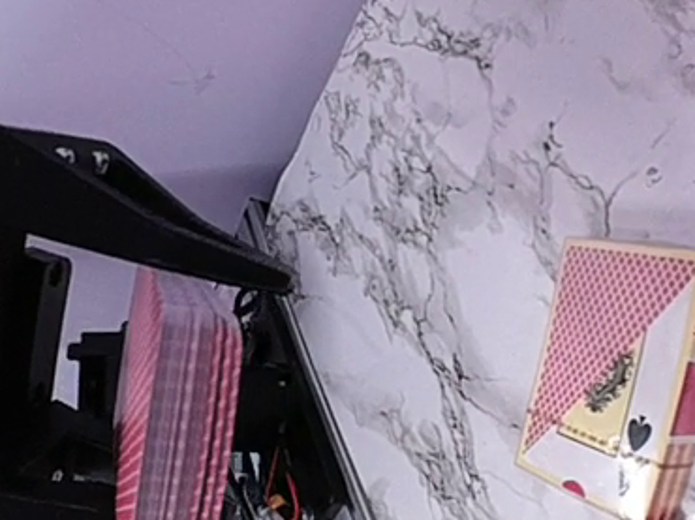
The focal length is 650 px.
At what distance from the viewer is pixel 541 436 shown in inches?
8.91

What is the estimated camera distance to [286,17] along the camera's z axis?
509 mm

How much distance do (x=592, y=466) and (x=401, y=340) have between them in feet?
0.533

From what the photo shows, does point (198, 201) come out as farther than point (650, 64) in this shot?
Yes

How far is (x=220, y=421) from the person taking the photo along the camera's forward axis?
11.0cm

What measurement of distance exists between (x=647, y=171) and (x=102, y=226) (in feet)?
0.634

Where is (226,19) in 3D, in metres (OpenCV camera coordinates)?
(-0.099, -0.195, 0.496)

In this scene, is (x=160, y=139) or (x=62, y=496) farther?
(x=160, y=139)

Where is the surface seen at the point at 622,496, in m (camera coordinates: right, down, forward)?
(0.090, 0.077, 0.189)

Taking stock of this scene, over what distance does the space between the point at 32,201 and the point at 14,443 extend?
7.8 centimetres

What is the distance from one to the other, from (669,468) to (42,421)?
19.8 cm

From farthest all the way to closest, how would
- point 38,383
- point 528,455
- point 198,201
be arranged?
point 198,201 → point 528,455 → point 38,383

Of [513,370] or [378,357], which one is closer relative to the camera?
[513,370]

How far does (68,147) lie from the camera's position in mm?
154

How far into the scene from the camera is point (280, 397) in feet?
1.442

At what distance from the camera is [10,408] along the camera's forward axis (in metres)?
0.173

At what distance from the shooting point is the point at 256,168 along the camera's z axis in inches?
23.42

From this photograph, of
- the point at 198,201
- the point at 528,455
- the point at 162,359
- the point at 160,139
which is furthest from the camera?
the point at 198,201

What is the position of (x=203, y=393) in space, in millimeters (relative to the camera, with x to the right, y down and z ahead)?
(-25, 23, 109)

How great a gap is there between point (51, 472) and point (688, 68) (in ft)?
0.841

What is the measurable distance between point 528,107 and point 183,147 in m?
0.353

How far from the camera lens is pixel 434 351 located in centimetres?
32.6

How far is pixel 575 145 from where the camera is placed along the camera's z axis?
263 millimetres
